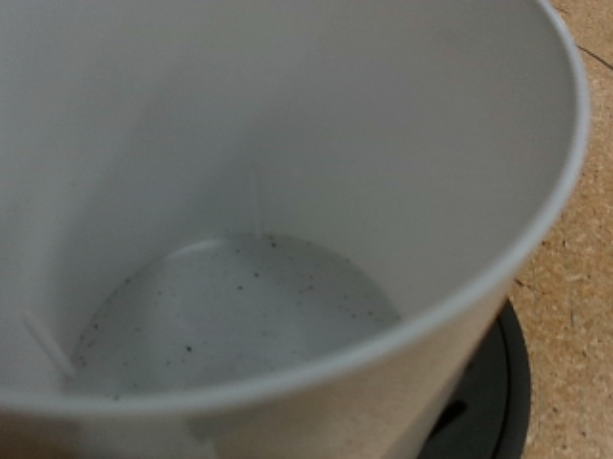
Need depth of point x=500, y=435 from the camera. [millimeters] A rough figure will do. 125
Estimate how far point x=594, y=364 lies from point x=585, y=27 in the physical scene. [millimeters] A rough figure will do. 210
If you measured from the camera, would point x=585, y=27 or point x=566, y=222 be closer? point x=566, y=222
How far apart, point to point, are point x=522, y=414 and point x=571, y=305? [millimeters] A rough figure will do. 70
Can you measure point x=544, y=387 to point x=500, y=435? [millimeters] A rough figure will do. 48
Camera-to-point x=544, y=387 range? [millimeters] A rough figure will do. 166
